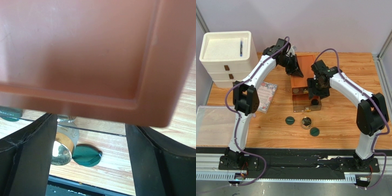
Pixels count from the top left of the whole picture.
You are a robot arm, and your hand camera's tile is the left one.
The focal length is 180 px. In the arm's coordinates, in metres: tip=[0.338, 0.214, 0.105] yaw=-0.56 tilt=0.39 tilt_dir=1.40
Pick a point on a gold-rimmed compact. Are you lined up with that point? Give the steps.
Gold-rimmed compact: pixel (63, 147)
Spot straight below the gripper: (102, 76)
Error right in the image ~ -0.049 m
Error up in the image ~ -0.092 m
Image right, in the arm's axes = (cos(yaw), sin(yaw)) = (cos(-0.56), sin(-0.56)) = (0.847, -0.531)
Image up, in the arm's axes = (-sin(yaw), cos(yaw)) = (0.531, 0.847)
Move = error right * image right + error up * image up = -0.049 * (0.847, -0.531) + (-0.092) * (0.531, 0.847) = (-0.090, -0.052) m
New position = tip + move = (0.338, 0.214) + (-0.090, -0.052) = (0.248, 0.162) m
Distance to move = sqrt((-0.090)**2 + (-0.052)**2) = 0.104 m
Lined up (within 0.02 m)? 0.104 >= 0.02, so no
